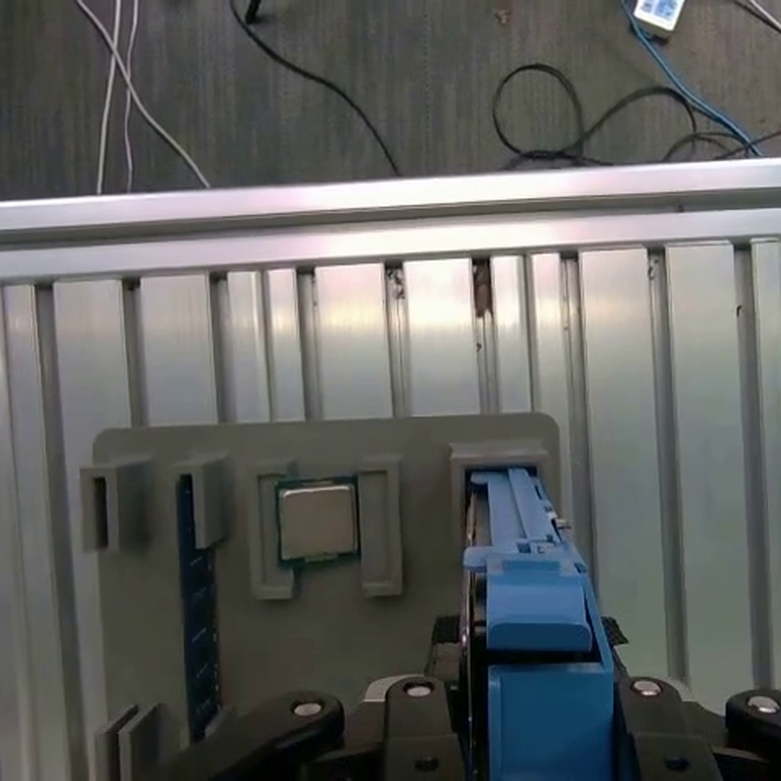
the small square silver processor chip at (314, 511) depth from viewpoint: 277 millimetres.
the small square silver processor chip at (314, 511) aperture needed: 32 millimetres.
